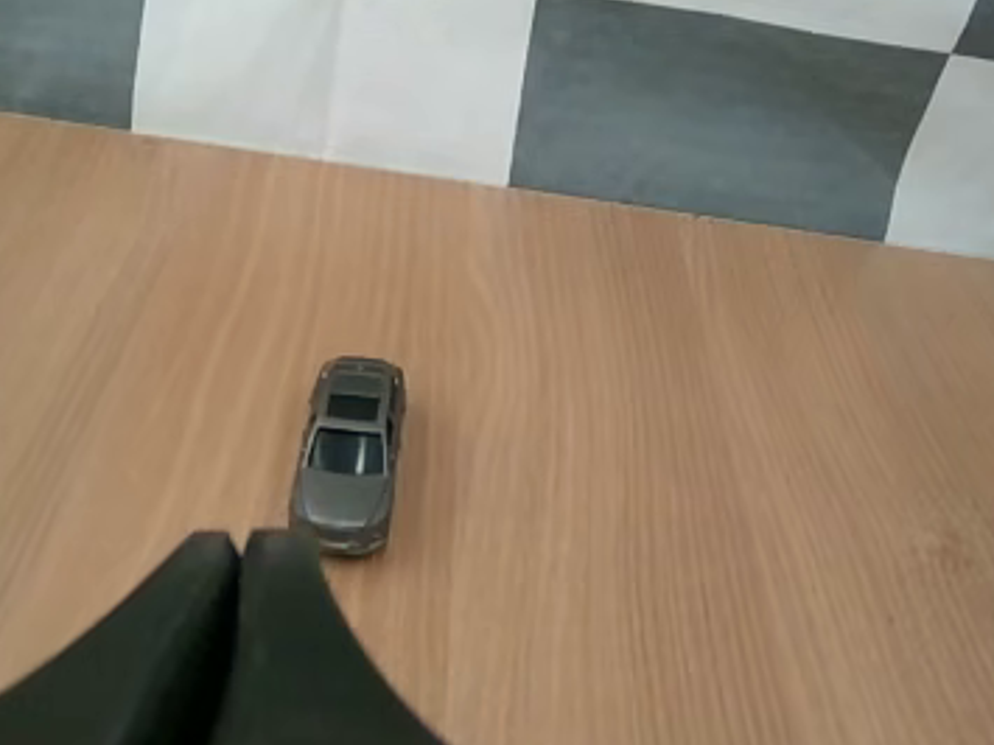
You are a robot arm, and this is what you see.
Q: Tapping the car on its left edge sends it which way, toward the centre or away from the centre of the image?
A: Toward the centre
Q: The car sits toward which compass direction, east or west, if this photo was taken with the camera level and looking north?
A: West
